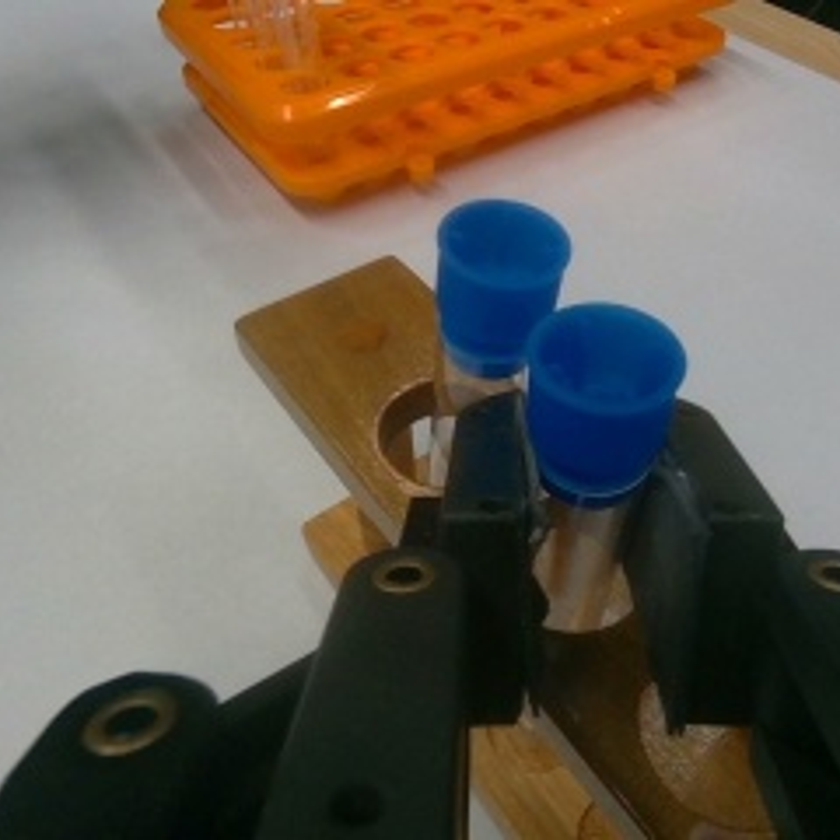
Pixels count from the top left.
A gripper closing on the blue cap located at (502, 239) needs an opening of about 0.5 in.
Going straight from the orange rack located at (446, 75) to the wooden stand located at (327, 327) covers 7.5 in.
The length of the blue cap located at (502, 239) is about 0.7 in.
